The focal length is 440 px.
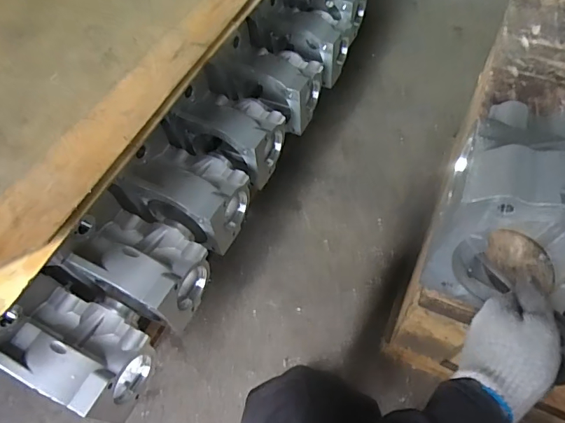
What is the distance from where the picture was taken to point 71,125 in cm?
56.6

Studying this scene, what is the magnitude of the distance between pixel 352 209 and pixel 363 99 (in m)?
0.367

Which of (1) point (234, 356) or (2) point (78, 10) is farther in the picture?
(1) point (234, 356)

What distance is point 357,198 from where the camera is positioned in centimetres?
108.8

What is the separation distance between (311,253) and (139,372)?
45.1 centimetres

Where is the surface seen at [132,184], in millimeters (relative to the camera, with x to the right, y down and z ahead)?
(-245, -44, 727)

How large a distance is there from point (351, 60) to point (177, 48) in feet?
2.652

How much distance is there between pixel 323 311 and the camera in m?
0.937

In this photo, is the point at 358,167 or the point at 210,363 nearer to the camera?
the point at 210,363

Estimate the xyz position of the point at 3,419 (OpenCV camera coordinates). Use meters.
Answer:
(-0.526, 0.392, 0.848)

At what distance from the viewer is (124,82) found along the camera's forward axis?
1.961 feet

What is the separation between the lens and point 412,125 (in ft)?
3.932

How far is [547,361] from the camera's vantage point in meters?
0.317

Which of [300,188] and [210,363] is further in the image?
[300,188]

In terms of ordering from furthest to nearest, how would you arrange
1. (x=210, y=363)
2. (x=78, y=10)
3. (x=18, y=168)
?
(x=210, y=363) → (x=78, y=10) → (x=18, y=168)

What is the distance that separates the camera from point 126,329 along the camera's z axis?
0.655m

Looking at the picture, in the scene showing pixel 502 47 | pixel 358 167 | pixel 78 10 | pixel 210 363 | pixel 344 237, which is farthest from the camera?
pixel 358 167

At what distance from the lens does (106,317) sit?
0.659 metres

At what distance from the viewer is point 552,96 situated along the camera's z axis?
0.569 metres

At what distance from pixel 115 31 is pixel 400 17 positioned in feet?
3.388

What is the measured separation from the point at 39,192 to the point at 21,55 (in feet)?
0.903

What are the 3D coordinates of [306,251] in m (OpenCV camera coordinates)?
(0.055, 0.092, 1.004)

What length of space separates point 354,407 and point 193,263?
0.391m
